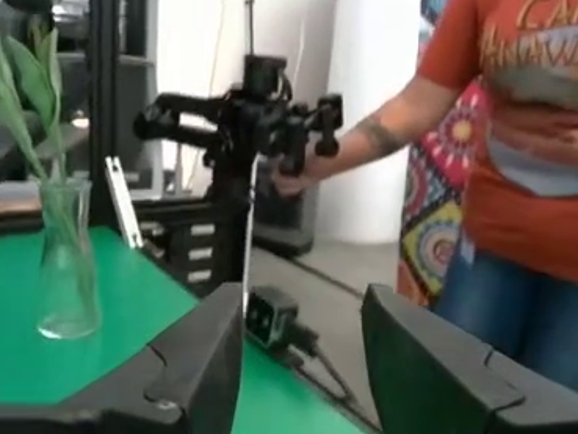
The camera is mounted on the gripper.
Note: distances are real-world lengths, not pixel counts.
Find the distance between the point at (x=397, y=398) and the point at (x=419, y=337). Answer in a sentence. I get 13 mm.
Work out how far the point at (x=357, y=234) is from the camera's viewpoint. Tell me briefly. Roughly 3866 mm.
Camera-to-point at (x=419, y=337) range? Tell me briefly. Somewhere near 79 mm.
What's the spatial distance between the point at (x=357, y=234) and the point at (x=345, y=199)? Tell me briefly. Best guess: 277 mm.
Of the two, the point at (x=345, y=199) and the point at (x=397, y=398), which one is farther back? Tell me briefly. Probably the point at (x=345, y=199).
